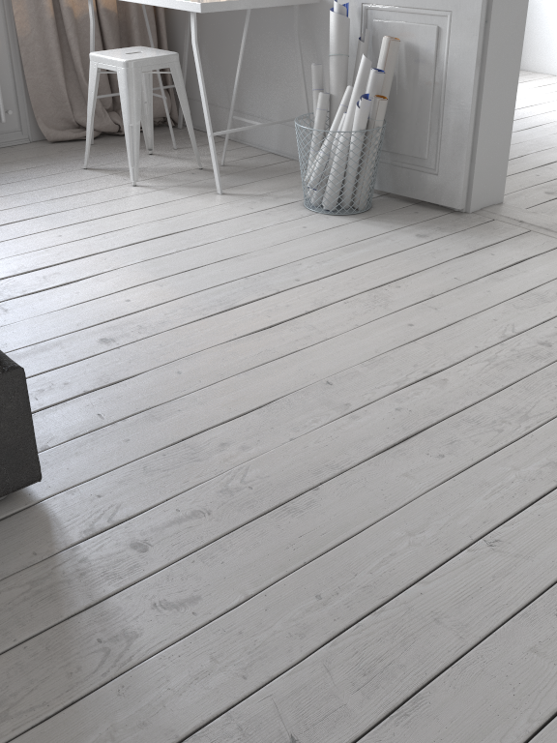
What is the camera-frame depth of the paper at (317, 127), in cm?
359.1
